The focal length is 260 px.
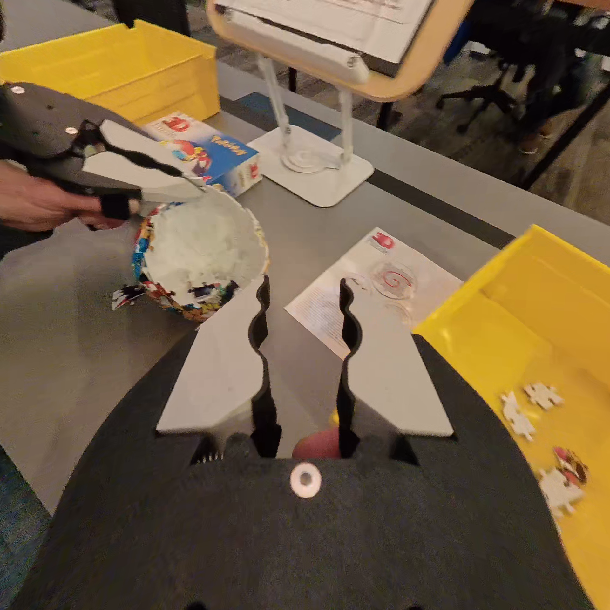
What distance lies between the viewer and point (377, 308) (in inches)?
4.19

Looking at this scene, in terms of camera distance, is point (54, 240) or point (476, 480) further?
point (54, 240)

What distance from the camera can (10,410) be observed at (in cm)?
24.8

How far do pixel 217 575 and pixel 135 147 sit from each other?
0.30m

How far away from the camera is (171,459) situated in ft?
0.18

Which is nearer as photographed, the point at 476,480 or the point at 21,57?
the point at 476,480

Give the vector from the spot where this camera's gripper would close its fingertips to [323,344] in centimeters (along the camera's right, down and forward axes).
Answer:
(2.1, 6.2, 15.0)

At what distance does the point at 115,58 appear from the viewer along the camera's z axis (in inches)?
20.20

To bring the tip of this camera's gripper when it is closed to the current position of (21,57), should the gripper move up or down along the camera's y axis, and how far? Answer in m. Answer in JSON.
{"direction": "up", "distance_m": 0.389}

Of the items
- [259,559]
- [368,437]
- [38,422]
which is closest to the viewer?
[259,559]

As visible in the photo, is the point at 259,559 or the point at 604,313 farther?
the point at 604,313

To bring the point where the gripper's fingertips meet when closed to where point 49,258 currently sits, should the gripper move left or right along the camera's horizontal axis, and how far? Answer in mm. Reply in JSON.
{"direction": "left", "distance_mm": 339}

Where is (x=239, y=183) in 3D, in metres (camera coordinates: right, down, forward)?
(-0.105, -0.193, 0.408)

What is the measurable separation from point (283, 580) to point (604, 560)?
309 millimetres

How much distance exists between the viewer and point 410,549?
0.136 ft

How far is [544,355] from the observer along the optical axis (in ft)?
1.01

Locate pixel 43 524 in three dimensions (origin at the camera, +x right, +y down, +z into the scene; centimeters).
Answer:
(-25.1, 21.0, 24.5)

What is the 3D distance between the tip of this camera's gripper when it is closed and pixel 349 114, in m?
0.35

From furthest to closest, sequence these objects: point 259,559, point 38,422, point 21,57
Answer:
point 21,57 → point 38,422 → point 259,559

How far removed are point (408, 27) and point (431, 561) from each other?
1.375ft

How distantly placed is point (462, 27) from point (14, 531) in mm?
2897

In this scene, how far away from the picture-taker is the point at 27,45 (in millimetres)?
683

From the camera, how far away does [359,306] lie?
4.24 inches

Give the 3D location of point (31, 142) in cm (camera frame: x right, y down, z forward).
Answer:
(-20.3, -12.1, 19.0)

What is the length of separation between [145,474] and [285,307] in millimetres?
273

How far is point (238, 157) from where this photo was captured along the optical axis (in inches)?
15.59

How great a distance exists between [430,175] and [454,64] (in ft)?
11.19
